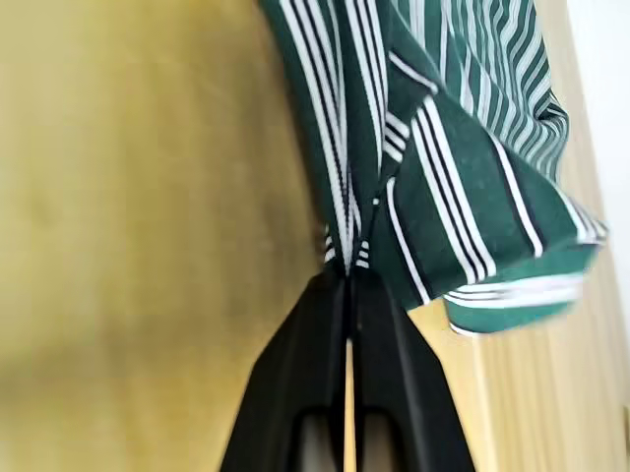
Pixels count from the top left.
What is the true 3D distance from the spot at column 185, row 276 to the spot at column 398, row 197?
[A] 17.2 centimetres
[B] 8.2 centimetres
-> B
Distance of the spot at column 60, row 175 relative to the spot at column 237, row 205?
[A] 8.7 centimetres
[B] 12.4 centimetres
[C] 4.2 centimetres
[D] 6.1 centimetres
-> C
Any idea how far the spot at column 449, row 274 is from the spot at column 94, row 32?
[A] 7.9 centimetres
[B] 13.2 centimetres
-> B
